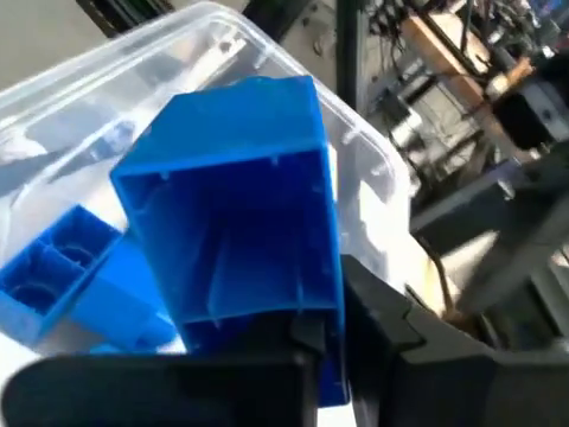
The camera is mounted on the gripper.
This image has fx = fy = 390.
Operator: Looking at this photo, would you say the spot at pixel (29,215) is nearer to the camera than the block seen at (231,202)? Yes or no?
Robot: no
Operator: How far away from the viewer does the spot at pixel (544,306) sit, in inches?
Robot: The estimated depth of the spot at pixel (544,306) from the camera is 12.6 in.
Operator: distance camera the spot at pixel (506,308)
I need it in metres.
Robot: From the viewpoint of this photo, the spot at pixel (506,308) is 0.332 m away.
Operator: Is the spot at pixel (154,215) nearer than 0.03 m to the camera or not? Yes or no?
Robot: no
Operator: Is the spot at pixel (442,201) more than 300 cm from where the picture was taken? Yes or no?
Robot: no
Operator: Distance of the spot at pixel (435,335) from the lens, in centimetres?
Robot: From the lens, the spot at pixel (435,335) is about 6.4 cm away.
